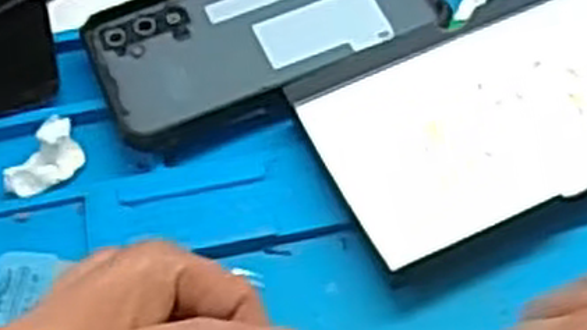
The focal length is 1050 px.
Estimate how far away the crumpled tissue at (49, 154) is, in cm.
47.1
